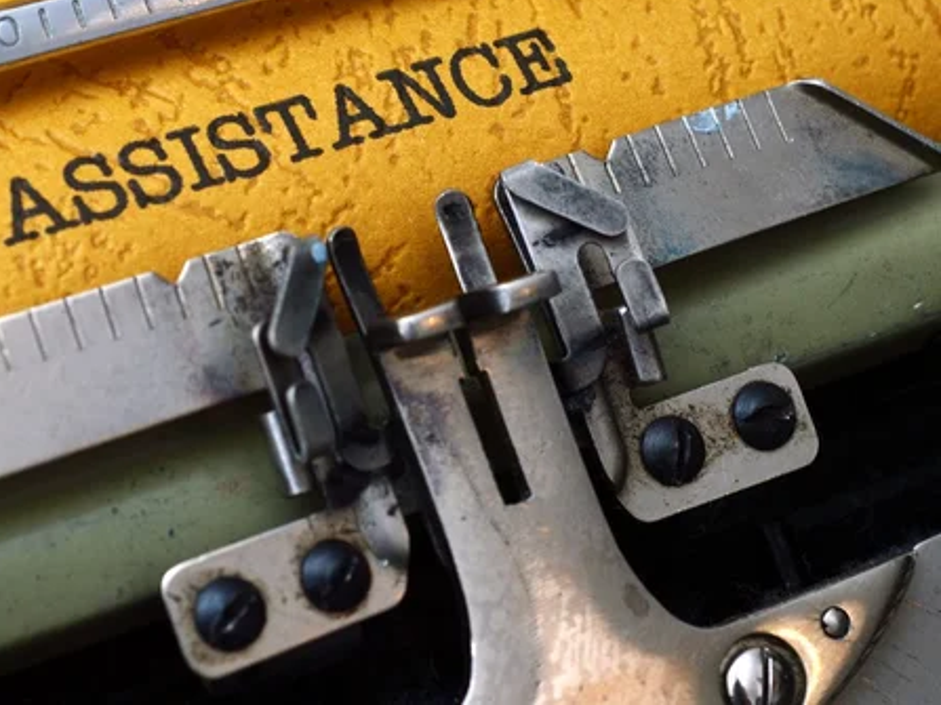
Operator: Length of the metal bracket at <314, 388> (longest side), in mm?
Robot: Around 17 millimetres.
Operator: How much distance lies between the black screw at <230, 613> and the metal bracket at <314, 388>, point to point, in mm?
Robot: Around 15 millimetres.
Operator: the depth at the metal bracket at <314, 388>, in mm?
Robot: Around 136 millimetres.
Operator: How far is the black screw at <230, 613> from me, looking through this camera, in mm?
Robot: Around 134 millimetres.
